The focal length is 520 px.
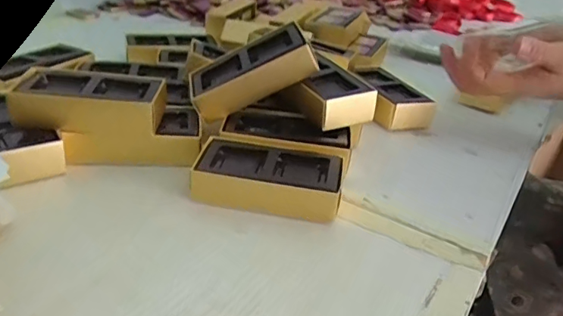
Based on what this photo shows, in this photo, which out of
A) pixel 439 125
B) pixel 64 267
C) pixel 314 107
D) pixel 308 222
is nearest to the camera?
pixel 64 267

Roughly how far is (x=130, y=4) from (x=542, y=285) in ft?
2.491

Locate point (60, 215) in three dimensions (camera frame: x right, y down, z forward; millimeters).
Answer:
(-158, 41, 372)

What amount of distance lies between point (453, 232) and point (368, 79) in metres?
0.265

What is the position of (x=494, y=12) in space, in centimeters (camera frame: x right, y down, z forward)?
(44.5, -30.5, 108.8)

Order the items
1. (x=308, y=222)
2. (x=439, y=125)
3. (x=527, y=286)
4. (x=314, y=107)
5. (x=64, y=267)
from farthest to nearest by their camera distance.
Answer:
(x=527, y=286)
(x=439, y=125)
(x=314, y=107)
(x=308, y=222)
(x=64, y=267)

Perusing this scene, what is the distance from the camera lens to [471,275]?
1.193 feet

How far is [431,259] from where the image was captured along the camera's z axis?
14.81 inches

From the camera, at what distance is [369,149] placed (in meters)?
0.492

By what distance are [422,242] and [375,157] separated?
11.5 cm

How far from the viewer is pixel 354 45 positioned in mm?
718

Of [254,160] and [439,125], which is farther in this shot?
[439,125]

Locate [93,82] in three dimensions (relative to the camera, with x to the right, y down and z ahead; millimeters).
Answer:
(-158, -63, 436)

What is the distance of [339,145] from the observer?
1.458 feet

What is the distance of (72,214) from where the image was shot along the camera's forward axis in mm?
375

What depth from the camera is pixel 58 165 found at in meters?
0.415

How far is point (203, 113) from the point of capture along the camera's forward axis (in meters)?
0.473

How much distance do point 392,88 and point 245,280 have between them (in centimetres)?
33.4

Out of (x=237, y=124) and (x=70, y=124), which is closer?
(x=70, y=124)

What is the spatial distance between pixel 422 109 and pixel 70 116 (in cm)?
33.5

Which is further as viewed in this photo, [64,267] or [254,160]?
[254,160]

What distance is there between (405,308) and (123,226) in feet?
0.666

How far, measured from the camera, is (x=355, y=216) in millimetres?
414
